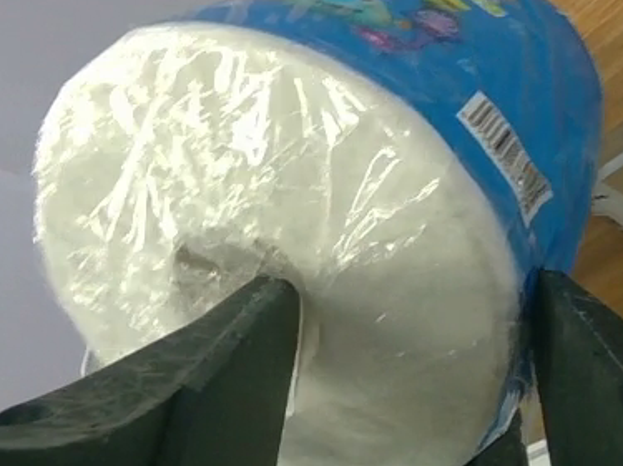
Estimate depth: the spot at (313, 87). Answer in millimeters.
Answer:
121
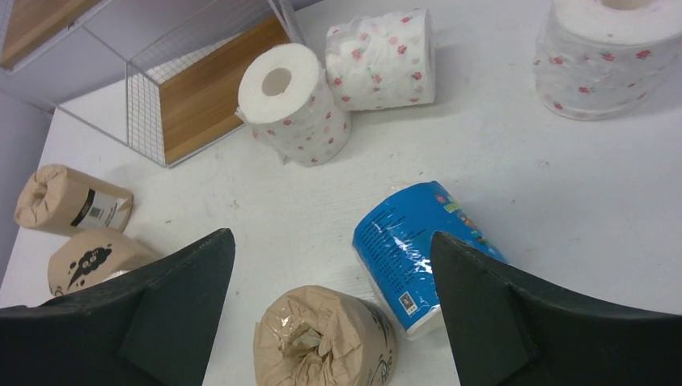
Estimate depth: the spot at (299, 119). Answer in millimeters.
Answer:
394
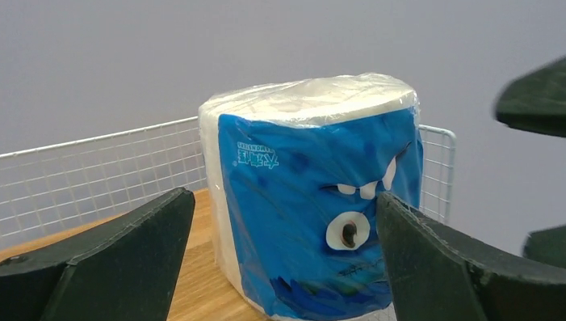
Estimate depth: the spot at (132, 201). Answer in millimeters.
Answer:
318
